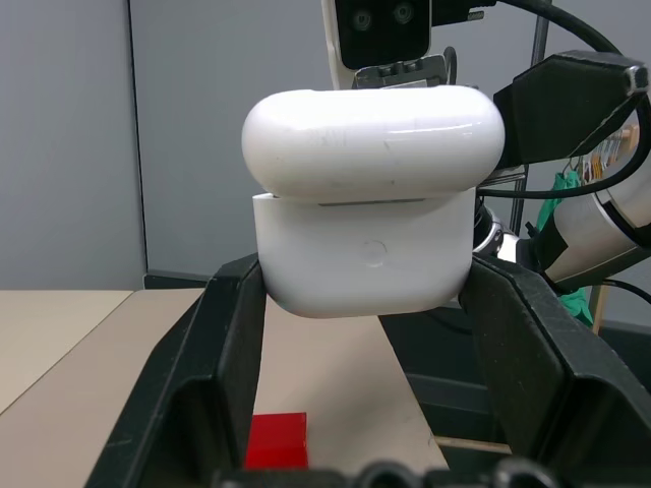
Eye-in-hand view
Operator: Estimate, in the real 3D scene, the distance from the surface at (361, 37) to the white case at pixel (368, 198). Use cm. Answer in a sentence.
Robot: The vector from the surface at (361, 37) to the white case at pixel (368, 198) has a length of 12.3 centimeters.
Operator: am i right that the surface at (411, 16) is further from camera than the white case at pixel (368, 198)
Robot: Yes
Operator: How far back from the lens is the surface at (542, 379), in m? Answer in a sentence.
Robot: The camera is separated from the surface at (542, 379) by 0.063 meters.
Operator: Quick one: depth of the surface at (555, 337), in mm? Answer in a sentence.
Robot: The camera sees the surface at (555, 337) at a depth of 63 millimeters.
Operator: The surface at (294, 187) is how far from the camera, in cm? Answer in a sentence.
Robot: The estimated depth of the surface at (294, 187) from the camera is 7.6 centimeters.
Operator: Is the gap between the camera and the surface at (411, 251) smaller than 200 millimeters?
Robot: Yes
